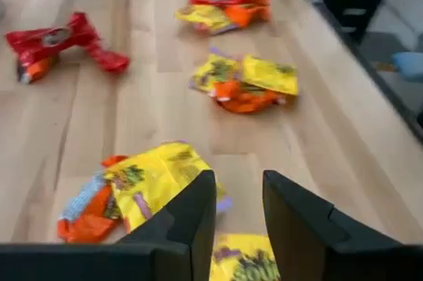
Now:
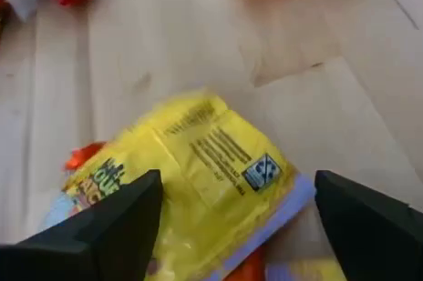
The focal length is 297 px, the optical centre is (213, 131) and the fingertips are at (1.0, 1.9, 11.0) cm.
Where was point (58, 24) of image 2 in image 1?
[96, 79]
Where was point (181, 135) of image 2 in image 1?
[174, 162]
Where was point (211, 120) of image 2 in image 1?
[190, 160]
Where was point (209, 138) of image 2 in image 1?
[188, 168]
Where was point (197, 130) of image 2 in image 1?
[182, 162]
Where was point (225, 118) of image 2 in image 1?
[197, 161]
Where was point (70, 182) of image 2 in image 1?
[108, 171]
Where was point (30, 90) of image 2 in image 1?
[69, 113]
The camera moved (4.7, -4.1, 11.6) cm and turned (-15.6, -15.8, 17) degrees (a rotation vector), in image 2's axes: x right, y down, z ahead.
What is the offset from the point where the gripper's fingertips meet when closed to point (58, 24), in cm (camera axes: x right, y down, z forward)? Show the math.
Match in image 1: (96, 79)
Lens distortion: small
Corrected for the turn = (96, 79) rotated by (15.6, 15.8, -17) degrees = (156, 23)
Disparity in x = 156 - 58 = 98 px
Pixels from centre = 156 - 213 = -57 px
Depth = (focal length * move right - pixels from centre * move ahead) / disparity = (297 * 4.7 - (-57) * 11.6) / 98 = (1395.9 - (-661.2)) / 98 = 2057.1 / 98 = 21.0 cm
Right of the camera: about -11.1 cm
Down from the camera: about -7.7 cm
From the fingertips = (right, down, depth) - fingertips = (-11.1, -7.7, 21.0) - (1.0, 1.9, 11.0) = (-12.1, -9.6, 10.0) cm
Between the fingers? no
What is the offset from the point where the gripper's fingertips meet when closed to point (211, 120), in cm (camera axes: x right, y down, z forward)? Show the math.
Match in image 1: (190, 160)
Lens distortion: small
Corrected for the turn = (190, 160) rotated by (15.6, 15.8, -17) degrees = (270, 72)
Disparity in x = 270 - 211 = 59 px
Pixels from centre = 270 - 213 = 57 px
Depth = (focal length * move right - pixels from centre * move ahead) / disparity = (297 * 4.7 - 57 * 11.6) / 59 = (1395.9 - 661.2) / 59 = 734.7 / 59 = 12.5 cm
Right of the camera = (x - centre x) * depth / focal length = (211 - 213) * 12.5 / 297 = -0.1 cm
Down from the camera = (y - centre y) * depth / focal length = (120 - 131) * 12.5 / 297 = -0.5 cm
From the fingertips = (right, down, depth) - fingertips = (-0.1, -0.5, 12.5) - (1.0, 1.9, 11.0) = (-1.1, -2.4, 1.5) cm
Between the fingers? no
